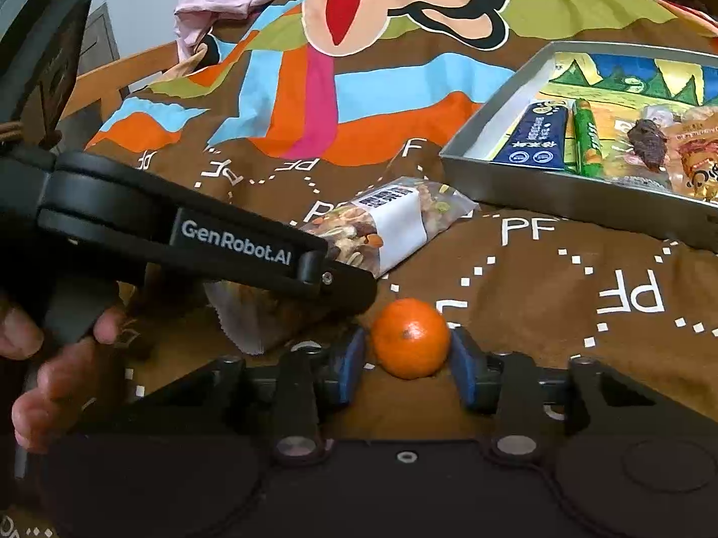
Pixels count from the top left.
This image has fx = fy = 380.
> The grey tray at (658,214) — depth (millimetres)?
164 millimetres, roughly.
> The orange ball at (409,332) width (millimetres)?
Looks like 26 millimetres.
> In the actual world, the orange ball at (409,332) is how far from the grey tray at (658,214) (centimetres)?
My estimate is 14.4 centimetres.
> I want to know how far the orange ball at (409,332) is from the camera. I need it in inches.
The orange ball at (409,332) sits about 4.8 inches away.
